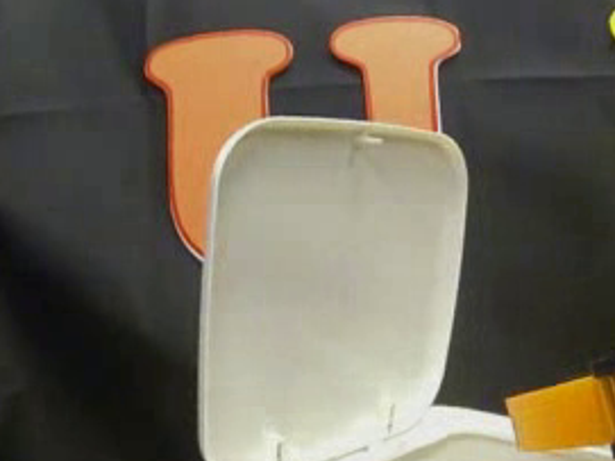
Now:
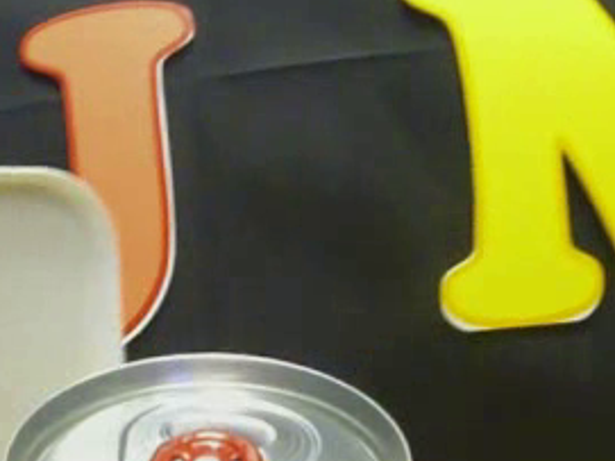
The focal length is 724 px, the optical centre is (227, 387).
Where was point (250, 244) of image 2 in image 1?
[500, 201]
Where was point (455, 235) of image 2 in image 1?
out of view
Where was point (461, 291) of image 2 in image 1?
out of view
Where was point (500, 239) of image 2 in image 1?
out of view
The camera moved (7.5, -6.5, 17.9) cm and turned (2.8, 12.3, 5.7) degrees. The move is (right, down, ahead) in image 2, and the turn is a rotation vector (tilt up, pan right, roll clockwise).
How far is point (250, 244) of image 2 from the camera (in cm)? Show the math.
Match in image 1: (500, 201)
Lens distortion: too large to triangulate
Depth ≈ 46.5 cm
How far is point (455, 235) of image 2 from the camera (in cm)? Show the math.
Match in image 1: out of view, so can't triangulate
Depth ≈ 44.7 cm
